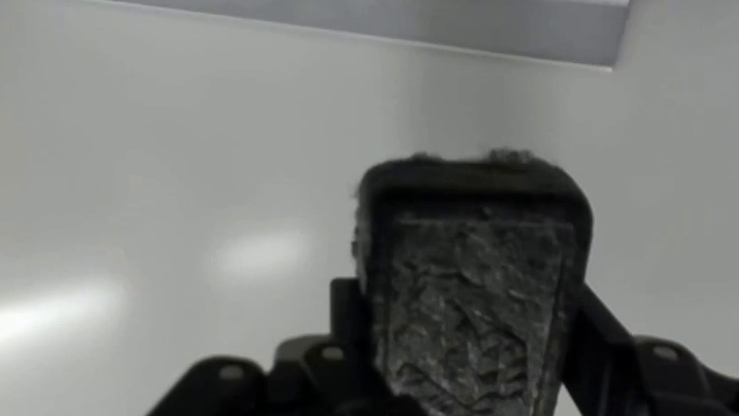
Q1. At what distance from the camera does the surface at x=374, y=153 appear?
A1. 28.9 cm

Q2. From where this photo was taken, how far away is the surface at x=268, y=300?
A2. 31.1 cm

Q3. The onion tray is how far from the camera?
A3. I don't see the onion tray anywhere in the frame.

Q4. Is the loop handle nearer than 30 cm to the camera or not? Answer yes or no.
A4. This image doesn't seem to have a loop handle in it.

